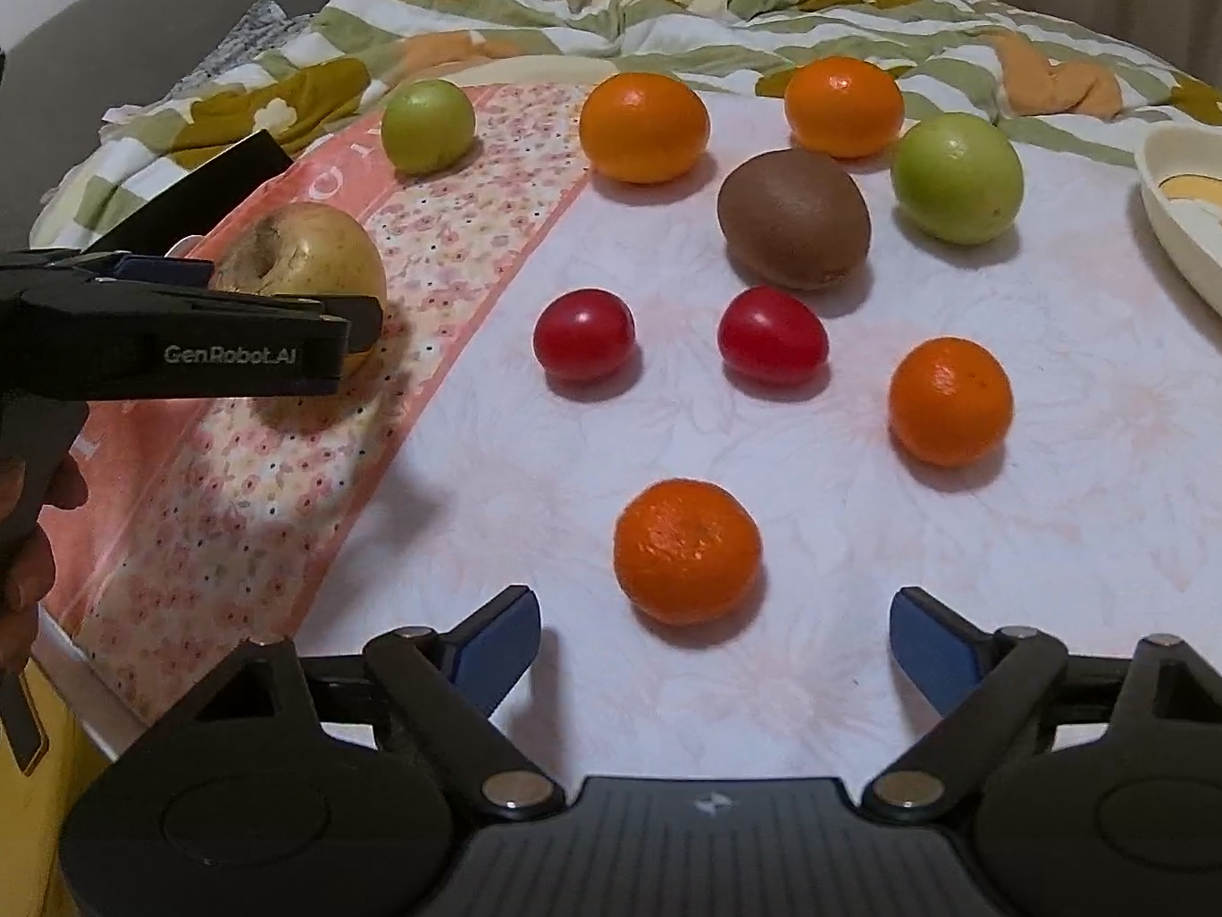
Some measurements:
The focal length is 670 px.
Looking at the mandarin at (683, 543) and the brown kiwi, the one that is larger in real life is the brown kiwi.
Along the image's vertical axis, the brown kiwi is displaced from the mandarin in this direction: up.
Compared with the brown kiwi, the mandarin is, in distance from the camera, closer.
